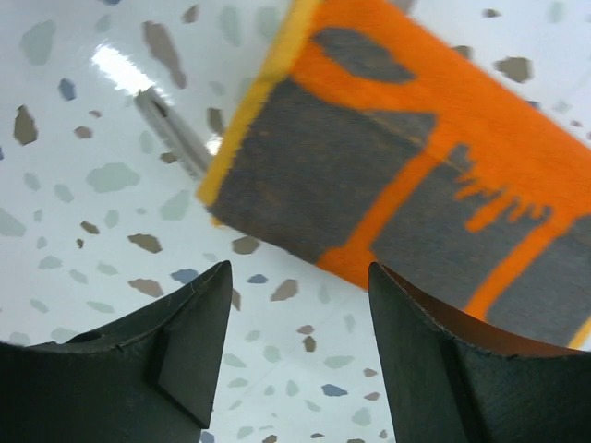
Prompt: Check whether the distance from the camera to point <392, 53> is below 6.5 cm.
Response: No

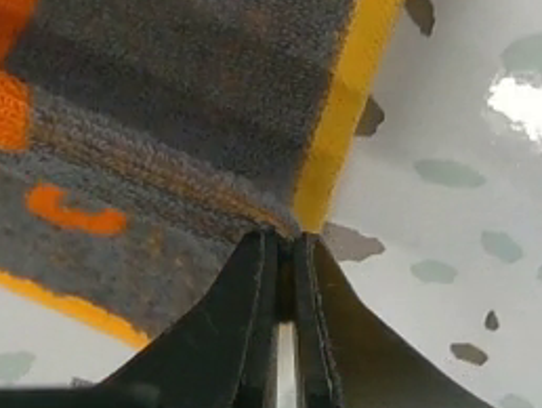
Prompt: Check whether the distance from the camera to point <446, 301> is below 9 cm.
Response: No

